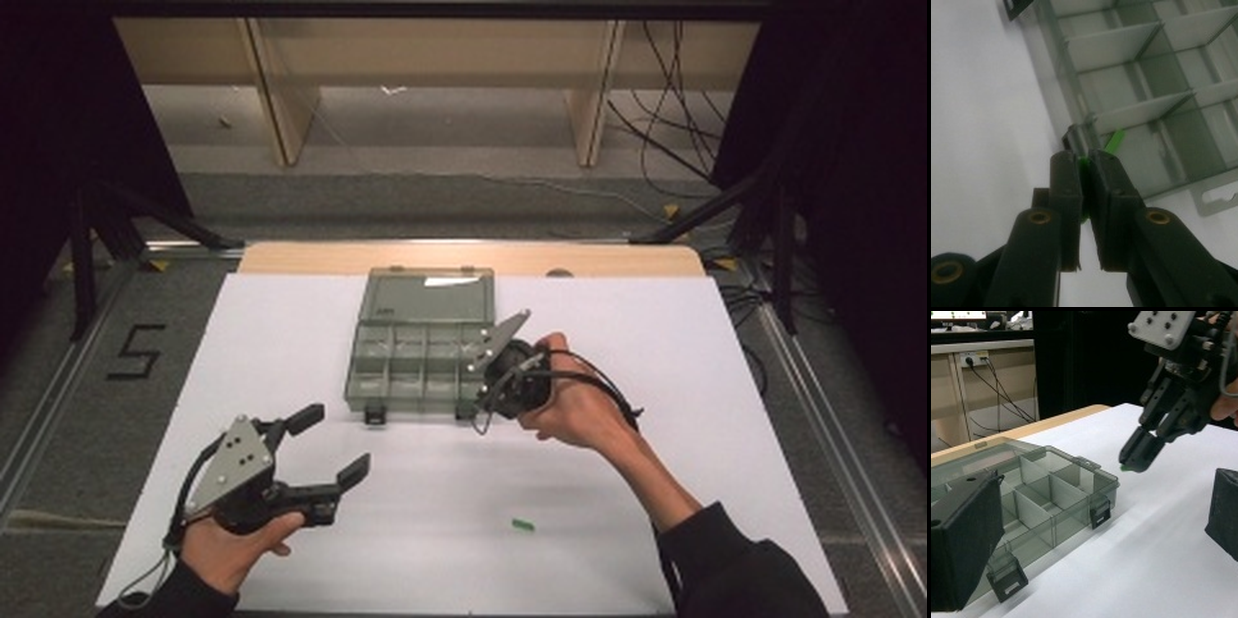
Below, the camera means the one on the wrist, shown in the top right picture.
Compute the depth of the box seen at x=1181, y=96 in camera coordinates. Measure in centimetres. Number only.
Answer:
16.5
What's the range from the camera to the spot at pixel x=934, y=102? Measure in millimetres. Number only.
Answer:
172
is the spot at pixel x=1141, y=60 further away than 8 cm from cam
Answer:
yes
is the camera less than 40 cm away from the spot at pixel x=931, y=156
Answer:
yes
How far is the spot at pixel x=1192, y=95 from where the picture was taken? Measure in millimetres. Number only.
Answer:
166
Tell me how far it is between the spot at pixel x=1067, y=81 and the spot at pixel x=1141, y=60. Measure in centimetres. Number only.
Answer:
7.0
